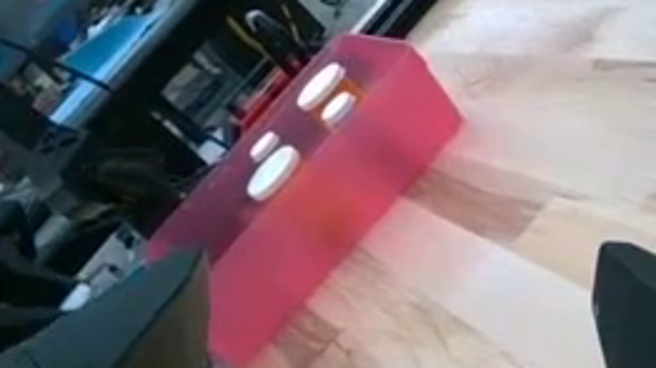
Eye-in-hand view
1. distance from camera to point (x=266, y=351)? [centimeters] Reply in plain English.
The range from the camera to point (x=266, y=351) is 56.7 centimetres.
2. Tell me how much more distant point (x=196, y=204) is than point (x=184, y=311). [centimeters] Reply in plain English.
The depth offset of point (x=196, y=204) relative to point (x=184, y=311) is 58.3 centimetres.
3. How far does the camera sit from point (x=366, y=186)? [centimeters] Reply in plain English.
Measured from the camera, point (x=366, y=186) is 56.3 centimetres away.
